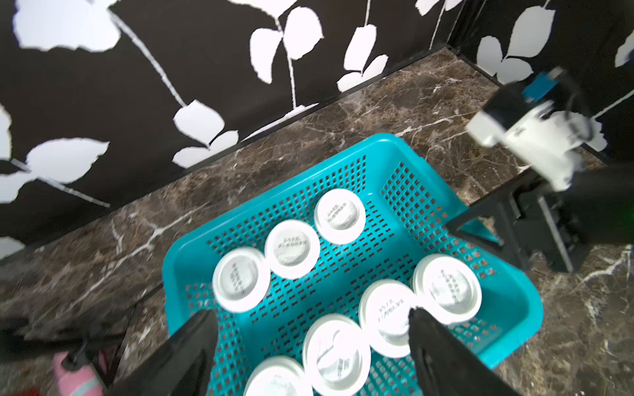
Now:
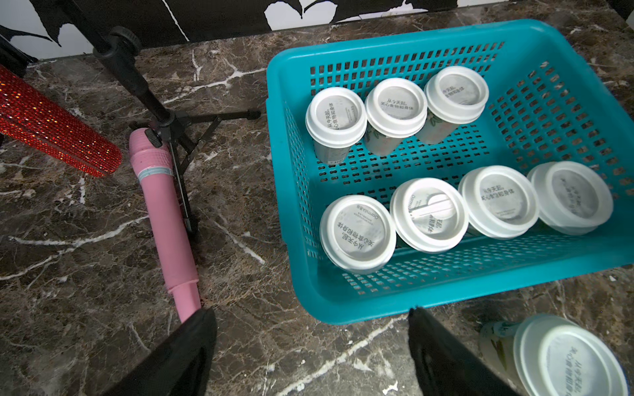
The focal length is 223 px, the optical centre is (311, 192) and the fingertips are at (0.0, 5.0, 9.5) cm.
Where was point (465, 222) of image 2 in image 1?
[365, 358]
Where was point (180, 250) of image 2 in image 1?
out of view
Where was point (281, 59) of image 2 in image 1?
[175, 250]
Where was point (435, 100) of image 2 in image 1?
[321, 227]
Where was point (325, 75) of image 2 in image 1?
[223, 239]
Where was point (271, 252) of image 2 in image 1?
out of view
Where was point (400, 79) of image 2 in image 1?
[287, 221]
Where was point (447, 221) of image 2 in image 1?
[353, 358]
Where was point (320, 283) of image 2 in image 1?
out of view
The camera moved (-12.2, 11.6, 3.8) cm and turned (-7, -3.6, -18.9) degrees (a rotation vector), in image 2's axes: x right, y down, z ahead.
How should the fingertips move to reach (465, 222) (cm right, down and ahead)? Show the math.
In image 1: (365, 358)
Lens distortion: small
Without the rotation = (365, 358) rotated by (7, 3.6, 18.9) degrees = (326, 330)
Shift in x = 326 - 465 = -139 px
Pixels from centre = 326 - 311 = 15 px
Depth = (focal length * move right - pixels from centre * move ahead) / shift = (223 * (-12.2) - 15 * 3.8) / (-139) = (-2720.6 - 57) / (-139) = -2777.6 / (-139) = 20.0 cm
Right of the camera ≈ 13.9 cm
Down from the camera ≈ 2.5 cm
Offset = (right, down, depth) - fingertips = (13.9, 2.5, 20.0) - (0.0, 5.0, 9.5) = (13.9, -2.5, 10.5) cm
Between the fingers? no
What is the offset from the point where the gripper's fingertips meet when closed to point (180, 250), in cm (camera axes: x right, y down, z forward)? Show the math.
In image 1: out of view, so can't triangulate
Estimated depth ≈ 25.1 cm
Right of the camera ≈ -14.8 cm
Down from the camera ≈ 6.1 cm
Offset = (right, down, depth) - fingertips = (-14.8, 6.1, 25.1) - (0.0, 5.0, 9.5) = (-14.8, 1.1, 15.6) cm
Between the fingers? no
